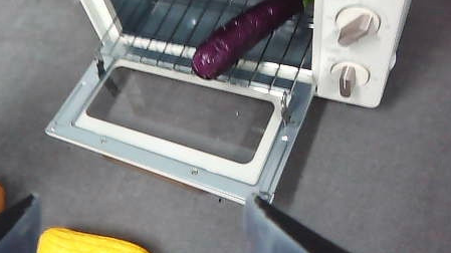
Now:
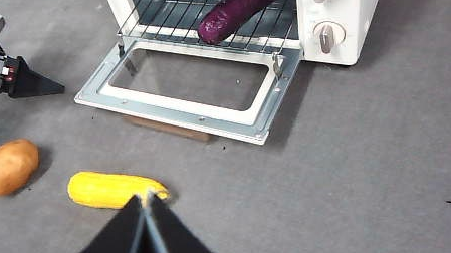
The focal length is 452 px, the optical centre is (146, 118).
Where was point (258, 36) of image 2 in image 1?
[264, 60]
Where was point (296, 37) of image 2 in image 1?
[309, 66]
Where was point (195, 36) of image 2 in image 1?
[189, 57]
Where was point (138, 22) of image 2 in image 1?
[121, 32]
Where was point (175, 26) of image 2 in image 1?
[164, 38]
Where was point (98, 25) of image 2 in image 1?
[75, 25]
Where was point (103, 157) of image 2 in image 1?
[80, 201]
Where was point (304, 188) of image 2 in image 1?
out of view
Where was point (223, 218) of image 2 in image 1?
out of view
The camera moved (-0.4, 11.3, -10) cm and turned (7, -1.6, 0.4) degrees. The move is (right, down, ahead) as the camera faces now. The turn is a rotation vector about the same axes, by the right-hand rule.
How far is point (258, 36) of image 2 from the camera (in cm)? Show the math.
Match in image 1: (264, 60)
Lens distortion: small
With the camera's turn undone = (264, 60) rotated by (-7, 1.6, -0.4) degrees = (276, 114)
Shift in y = 114 − 36 = 78 px
Pixels from centre = 114 − 118 = -4 px
Depth = (focal length × move down − pixels from centre × move ahead) ÷ shift = (452 × 11.3 − (-4) × (-10)) ÷ 78 = (5107.6 − 40) ÷ 78 = 5067.6 ÷ 78 = 65.0 cm
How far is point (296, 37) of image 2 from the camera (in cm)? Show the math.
Match in image 1: (309, 66)
Lens distortion: small
With the camera's turn undone = (309, 66) rotated by (-7, 1.6, -0.4) degrees = (322, 120)
Shift in y = 120 − 37 = 83 px
Pixels from centre = 120 − 118 = 2 px
Depth = (focal length × move down − pixels from centre × move ahead) ÷ shift = (452 × 11.3 − 2 × (-10)) ÷ 83 = (5107.6 − (-20)) ÷ 83 = 5127.6 ÷ 83 = 61.8 cm
